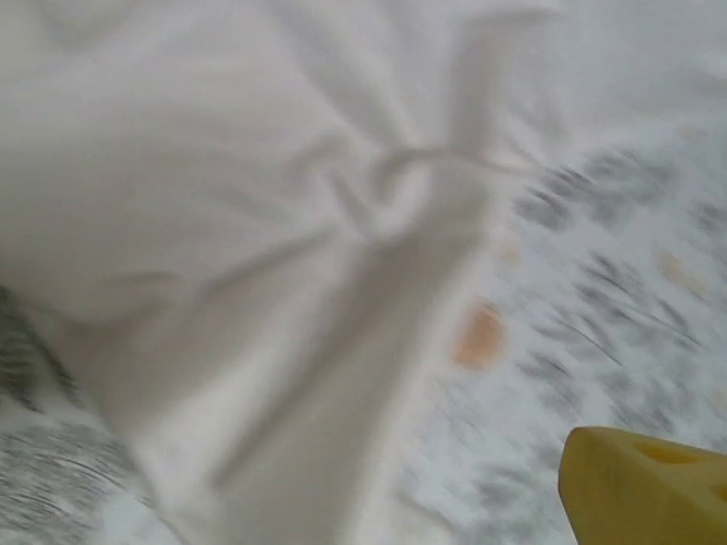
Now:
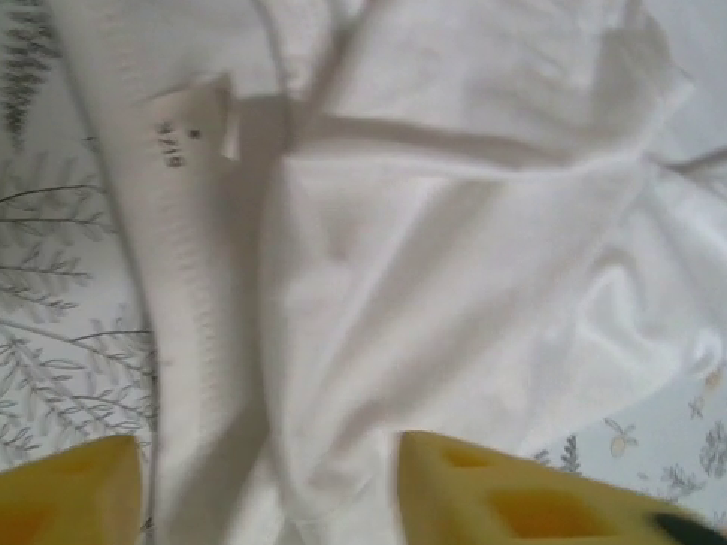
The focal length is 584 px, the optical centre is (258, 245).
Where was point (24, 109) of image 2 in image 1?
out of view
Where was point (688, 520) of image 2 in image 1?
on the gripper
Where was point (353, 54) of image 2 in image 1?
out of view
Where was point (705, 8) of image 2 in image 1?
out of view
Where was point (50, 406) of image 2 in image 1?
out of view
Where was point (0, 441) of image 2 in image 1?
out of view
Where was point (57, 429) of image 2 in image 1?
out of view
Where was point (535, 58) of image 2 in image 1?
out of view
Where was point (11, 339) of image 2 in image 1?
out of view
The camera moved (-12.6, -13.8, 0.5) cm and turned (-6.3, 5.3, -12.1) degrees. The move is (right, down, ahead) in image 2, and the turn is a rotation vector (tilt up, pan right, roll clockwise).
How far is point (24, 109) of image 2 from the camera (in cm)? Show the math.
In image 1: out of view, so can't triangulate
Estimated depth ≈ 14.0 cm
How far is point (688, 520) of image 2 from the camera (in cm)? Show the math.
In image 1: it moves with the camera, so can't triangulate
Estimated depth ≈ 6.3 cm
